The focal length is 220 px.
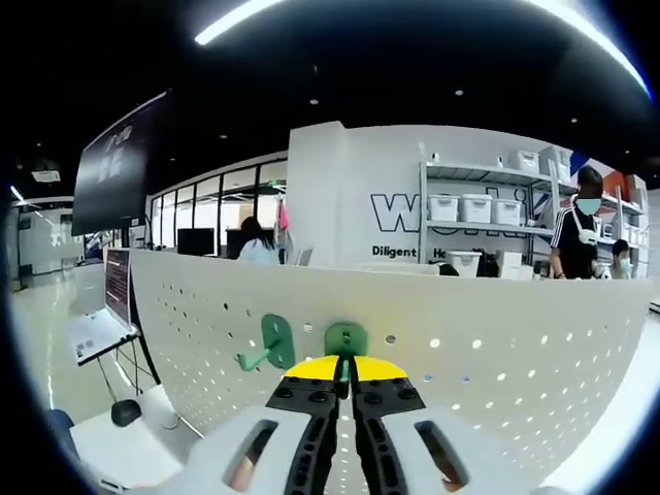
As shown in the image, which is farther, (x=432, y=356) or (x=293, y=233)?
(x=293, y=233)

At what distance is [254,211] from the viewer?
3597mm

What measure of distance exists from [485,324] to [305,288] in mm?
108

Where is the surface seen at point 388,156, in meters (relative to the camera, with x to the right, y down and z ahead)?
(0.553, -1.188, 2.435)

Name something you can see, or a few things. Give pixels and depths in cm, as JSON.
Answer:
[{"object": "green hook", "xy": [345, 341], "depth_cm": 12.0}, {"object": "pegboard", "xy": [495, 351], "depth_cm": 9.7}]

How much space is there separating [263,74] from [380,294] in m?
2.62

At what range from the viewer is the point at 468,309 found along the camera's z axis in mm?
101

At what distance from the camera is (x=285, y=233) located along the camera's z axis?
259.6cm

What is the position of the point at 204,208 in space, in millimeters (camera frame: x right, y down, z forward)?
(-2957, -964, 3935)

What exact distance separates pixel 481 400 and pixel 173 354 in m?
0.35

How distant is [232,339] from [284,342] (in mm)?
57

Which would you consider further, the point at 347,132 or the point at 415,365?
the point at 347,132

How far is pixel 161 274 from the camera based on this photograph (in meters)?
0.19

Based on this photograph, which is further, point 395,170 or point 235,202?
point 235,202

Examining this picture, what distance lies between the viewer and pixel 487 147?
79.47 inches

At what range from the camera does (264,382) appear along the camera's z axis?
0.500 feet

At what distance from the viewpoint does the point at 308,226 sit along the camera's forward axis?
2621 millimetres

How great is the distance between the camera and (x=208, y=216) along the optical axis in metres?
3.92
